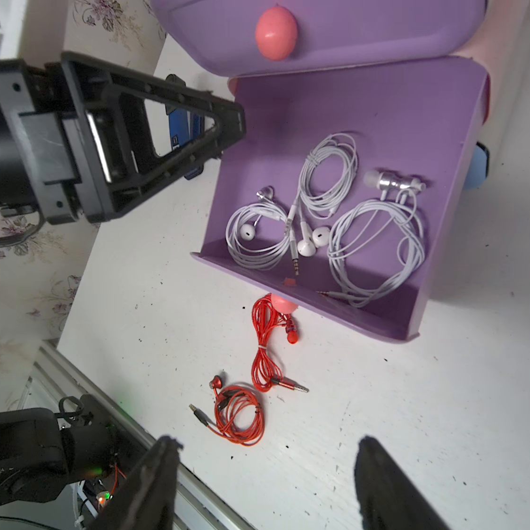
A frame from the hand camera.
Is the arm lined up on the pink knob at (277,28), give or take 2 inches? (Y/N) N
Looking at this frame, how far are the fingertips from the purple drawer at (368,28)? Roughly 7.5 inches.
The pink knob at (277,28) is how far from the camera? Its depth is about 6.7 inches.
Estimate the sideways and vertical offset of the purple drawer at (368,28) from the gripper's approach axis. The gripper should go 2.2 inches to the right and 4.7 inches up.
